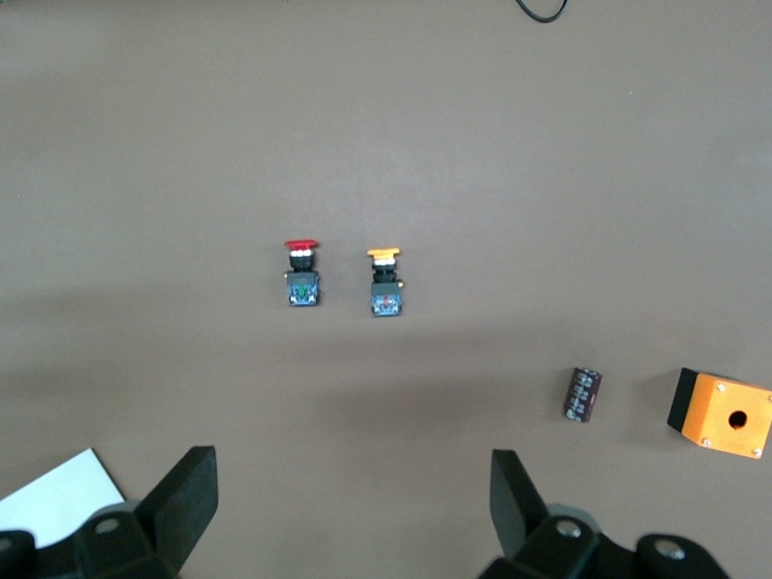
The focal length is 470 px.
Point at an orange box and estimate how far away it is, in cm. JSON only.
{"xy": [721, 414], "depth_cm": 52.1}
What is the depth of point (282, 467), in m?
0.61
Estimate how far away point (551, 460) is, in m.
0.59
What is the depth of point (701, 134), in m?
0.55
